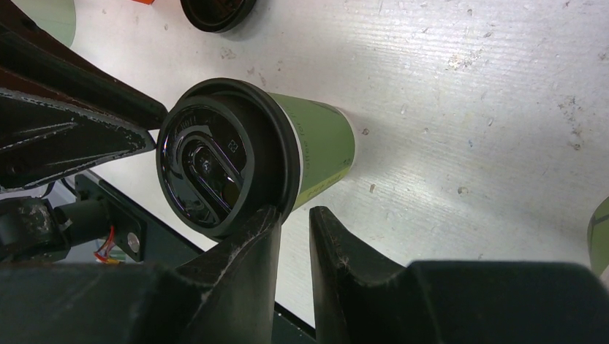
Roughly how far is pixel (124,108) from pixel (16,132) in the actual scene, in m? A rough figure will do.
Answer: 0.05 meters.
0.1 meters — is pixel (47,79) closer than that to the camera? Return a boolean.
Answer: False
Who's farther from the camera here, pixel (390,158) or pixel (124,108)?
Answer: Pixel (390,158).
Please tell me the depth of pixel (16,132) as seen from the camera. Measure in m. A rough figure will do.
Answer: 0.15 meters.
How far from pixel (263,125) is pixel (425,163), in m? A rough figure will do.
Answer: 0.13 meters.
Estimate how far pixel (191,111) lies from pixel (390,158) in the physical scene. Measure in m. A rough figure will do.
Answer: 0.14 meters.
